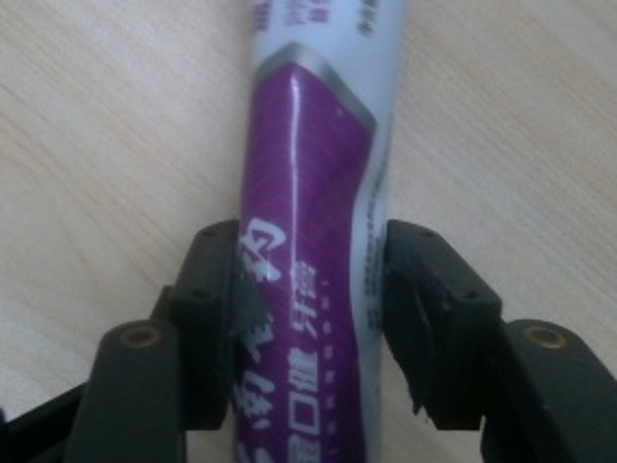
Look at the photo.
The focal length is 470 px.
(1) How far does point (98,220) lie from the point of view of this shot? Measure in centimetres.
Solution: Around 11.1 cm.
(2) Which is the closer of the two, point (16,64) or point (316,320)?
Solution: Looks like point (316,320).
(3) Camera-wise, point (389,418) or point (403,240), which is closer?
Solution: Should be point (403,240).
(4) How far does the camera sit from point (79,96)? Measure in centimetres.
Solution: Looks like 11.2 cm.
